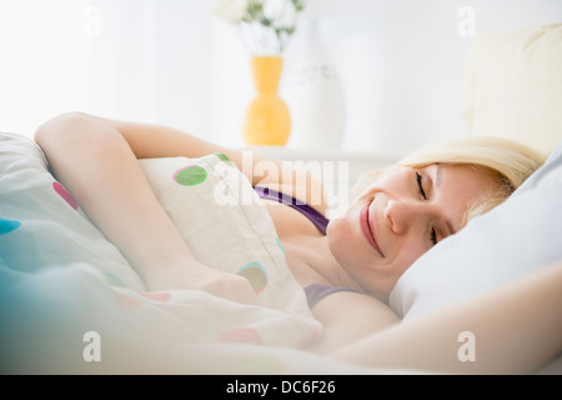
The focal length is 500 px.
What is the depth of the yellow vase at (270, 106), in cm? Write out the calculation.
Endpoints: (267, 55), (267, 146)
Physical size ≈ 35.6 cm
Apparent size = 146 - 55 = 91 px
Distance = focal length × physical size / apparent size = 500 × 35.6 / 91 = 195.6 cm
